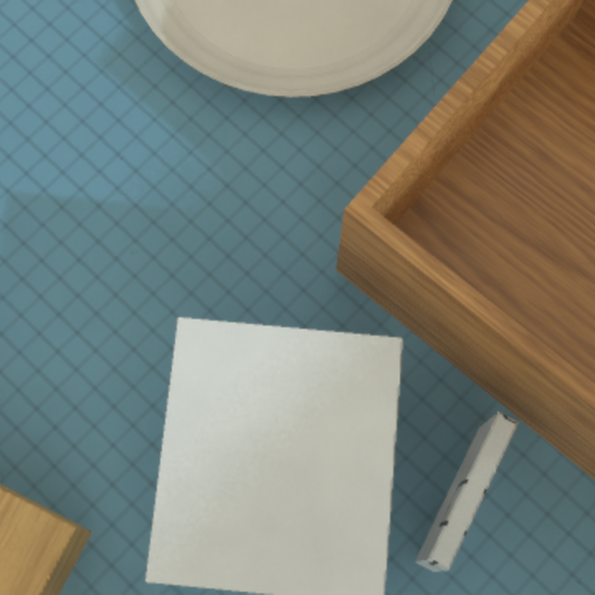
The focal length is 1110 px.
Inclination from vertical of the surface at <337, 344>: 90°
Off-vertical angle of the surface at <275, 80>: 67°
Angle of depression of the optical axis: 75°
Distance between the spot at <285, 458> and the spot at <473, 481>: 2.6 inches
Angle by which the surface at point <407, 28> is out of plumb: 69°
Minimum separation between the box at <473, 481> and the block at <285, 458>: 0.6 inches
